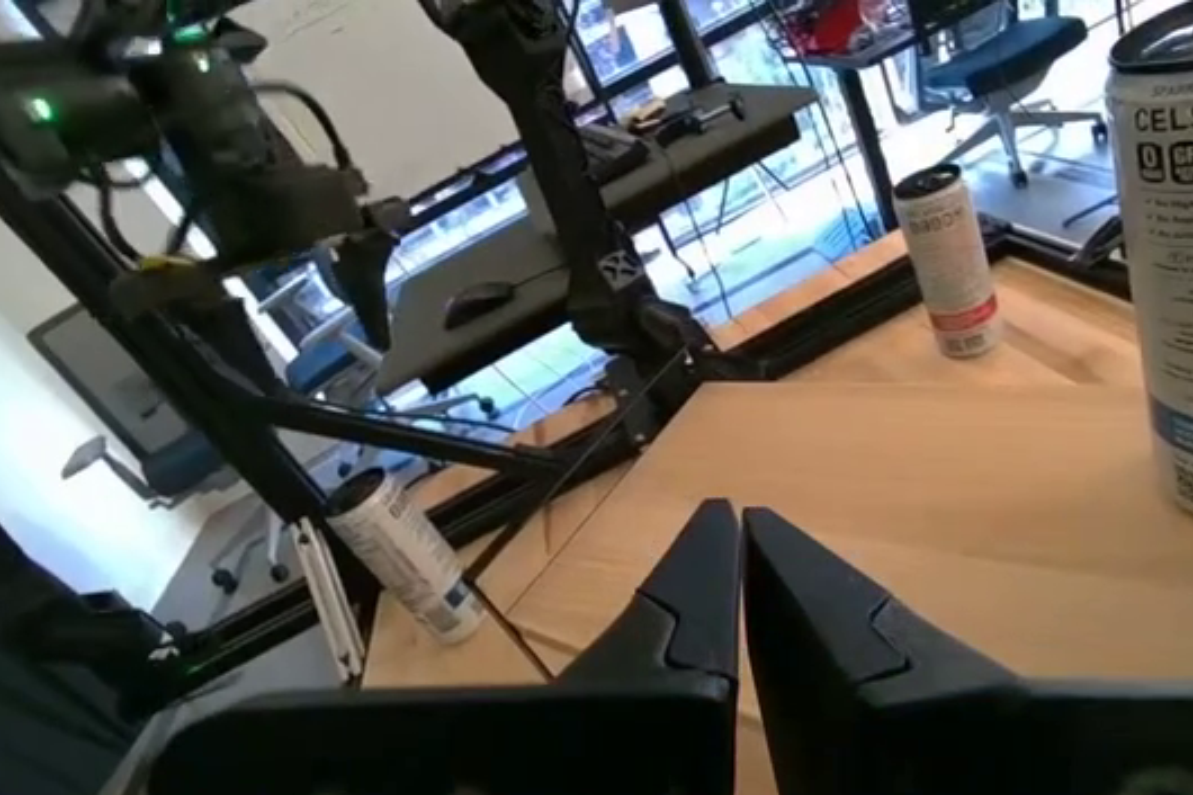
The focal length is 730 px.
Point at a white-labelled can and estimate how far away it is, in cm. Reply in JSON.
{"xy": [383, 528], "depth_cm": 56.1}
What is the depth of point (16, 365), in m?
2.625
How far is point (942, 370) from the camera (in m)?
0.630
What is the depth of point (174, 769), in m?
0.035
